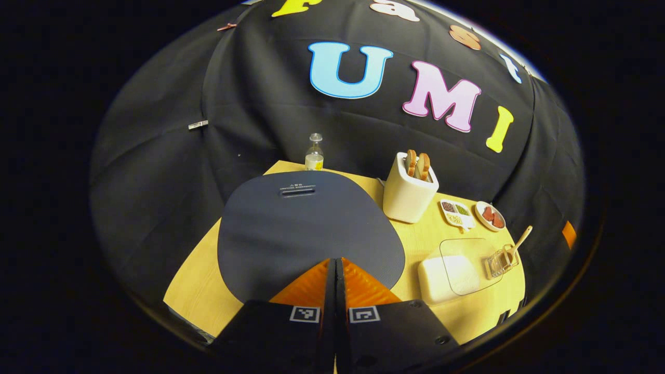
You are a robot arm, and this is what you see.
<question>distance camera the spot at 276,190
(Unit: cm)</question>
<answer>Its depth is about 21.7 cm.</answer>
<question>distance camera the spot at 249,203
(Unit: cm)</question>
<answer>Its depth is about 19.3 cm.</answer>
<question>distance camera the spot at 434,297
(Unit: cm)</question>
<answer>Its depth is about 23.6 cm.</answer>
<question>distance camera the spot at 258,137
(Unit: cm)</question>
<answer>Its depth is about 63.8 cm.</answer>
